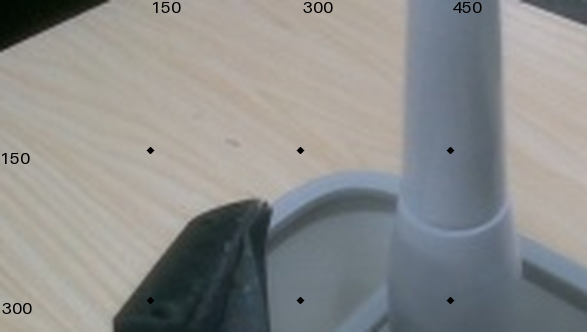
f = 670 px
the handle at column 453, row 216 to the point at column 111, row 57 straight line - 371 millimeters
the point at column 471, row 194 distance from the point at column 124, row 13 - 415 millimeters
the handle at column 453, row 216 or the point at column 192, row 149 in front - the handle at column 453, row 216
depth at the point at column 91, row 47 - 443 millimeters
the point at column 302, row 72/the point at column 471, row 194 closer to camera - the point at column 471, row 194
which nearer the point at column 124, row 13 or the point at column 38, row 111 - the point at column 38, row 111
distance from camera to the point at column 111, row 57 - 431 millimeters
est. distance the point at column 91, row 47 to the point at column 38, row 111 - 65 millimeters
